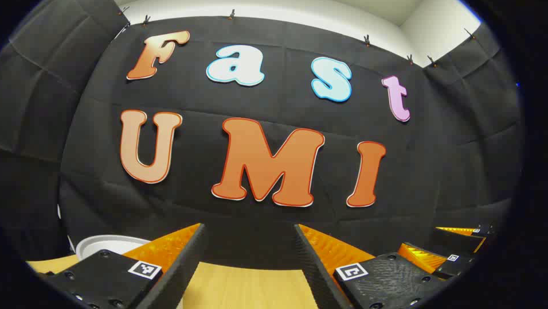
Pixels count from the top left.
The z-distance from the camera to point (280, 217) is 61.5 centimeters.
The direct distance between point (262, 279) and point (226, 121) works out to 69.0 centimeters.
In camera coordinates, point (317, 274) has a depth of 7.9 centimeters.
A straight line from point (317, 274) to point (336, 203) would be 62.1 centimeters long.
